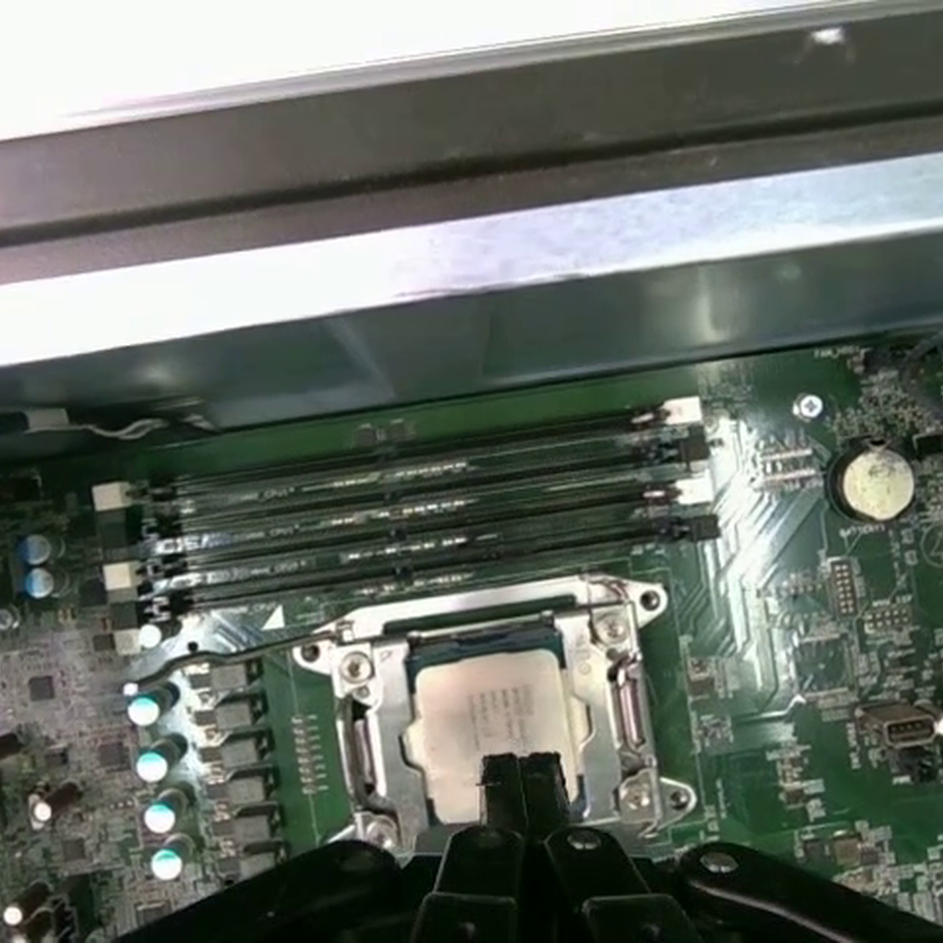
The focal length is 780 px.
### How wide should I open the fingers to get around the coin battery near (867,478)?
2.3 centimetres.

